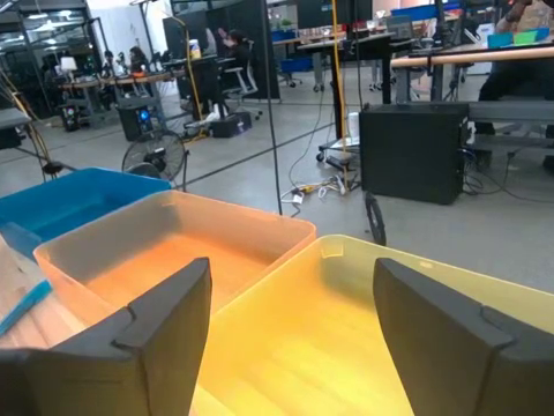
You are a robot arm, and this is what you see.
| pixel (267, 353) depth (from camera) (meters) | 0.31 |
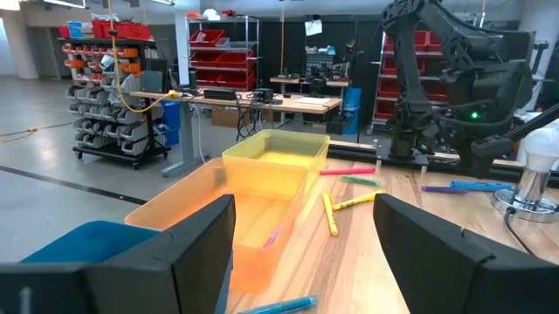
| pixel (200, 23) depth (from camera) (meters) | 5.19 |
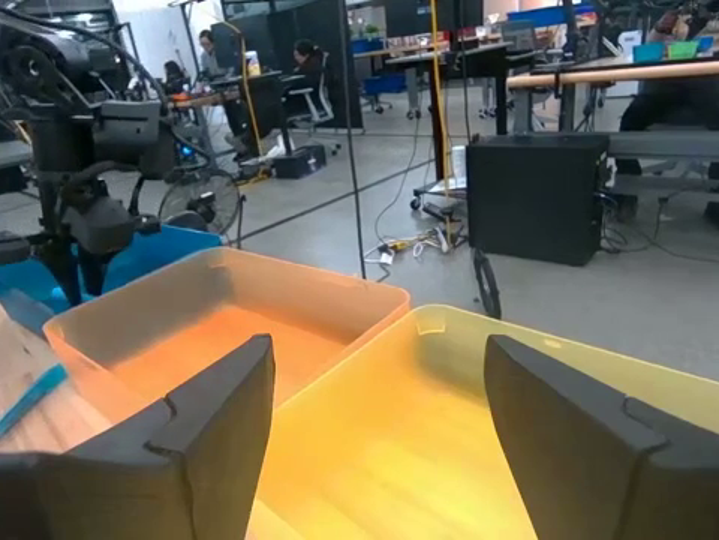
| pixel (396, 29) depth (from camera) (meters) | 3.94 |
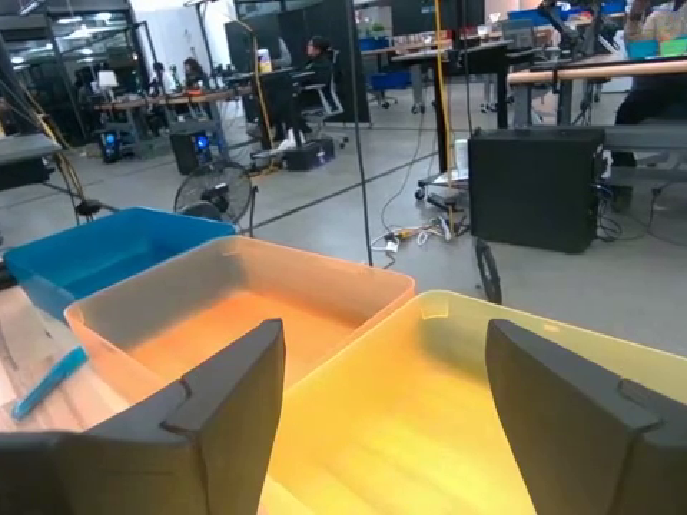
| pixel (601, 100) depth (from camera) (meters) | 3.55 |
